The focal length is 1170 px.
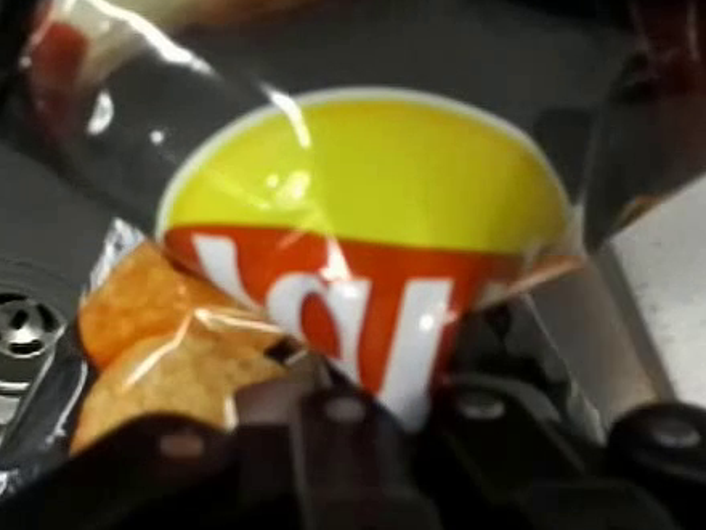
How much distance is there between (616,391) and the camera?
0.329m

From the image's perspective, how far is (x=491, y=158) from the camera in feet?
0.425

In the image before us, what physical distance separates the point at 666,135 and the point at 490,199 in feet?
0.078

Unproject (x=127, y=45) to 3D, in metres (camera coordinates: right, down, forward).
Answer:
(-0.026, -0.025, 0.131)

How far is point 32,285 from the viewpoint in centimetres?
45.6

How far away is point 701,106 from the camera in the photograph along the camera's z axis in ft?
0.458

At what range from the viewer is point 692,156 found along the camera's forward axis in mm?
141

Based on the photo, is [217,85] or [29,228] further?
[29,228]

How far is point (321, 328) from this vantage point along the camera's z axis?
131 mm

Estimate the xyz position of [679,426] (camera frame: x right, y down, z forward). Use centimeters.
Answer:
(3.2, 1.6, 12.7)

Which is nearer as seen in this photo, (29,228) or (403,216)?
(403,216)

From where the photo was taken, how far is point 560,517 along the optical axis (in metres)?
0.105

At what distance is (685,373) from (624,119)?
0.715 feet

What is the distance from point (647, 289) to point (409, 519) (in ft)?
0.782

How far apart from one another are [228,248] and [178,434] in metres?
0.023

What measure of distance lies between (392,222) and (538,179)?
0.017 metres

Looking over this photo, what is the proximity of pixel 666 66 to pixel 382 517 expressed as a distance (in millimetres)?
65

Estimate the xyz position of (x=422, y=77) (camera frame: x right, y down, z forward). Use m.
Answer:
(0.007, -0.020, 0.130)

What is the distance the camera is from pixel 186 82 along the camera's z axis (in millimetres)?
130

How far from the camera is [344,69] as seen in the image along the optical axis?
0.424ft
